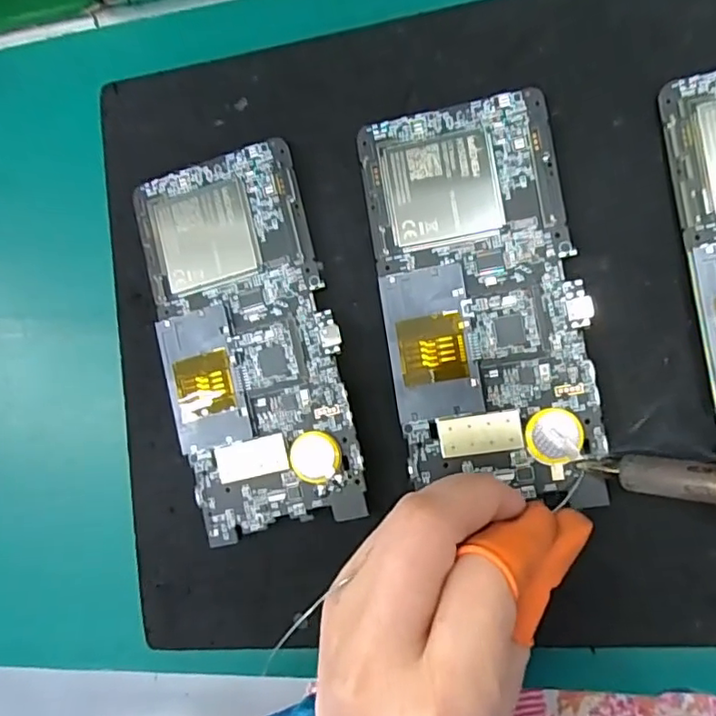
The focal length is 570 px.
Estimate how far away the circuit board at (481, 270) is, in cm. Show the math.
Endpoints: (468, 102), (532, 498)
Actual size: about 15.2 cm
Size in pixels = sqrt((532 - 468)^2 + (498 - 102)^2) = 401 px
Distance from the camera = focal length * actual size / size in pixels = 570 * 15.2 / 401 = 21.6 cm
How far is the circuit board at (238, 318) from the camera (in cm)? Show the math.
Endpoints: (219, 156), (294, 519)
Actual size: about 15.2 cm
Size in pixels = sqrt((294 - 219)^2 + (519 - 156)^2) = 371 px
Distance from the camera = focal length * actual size / size in pixels = 570 * 15.2 / 371 = 23.4 cm
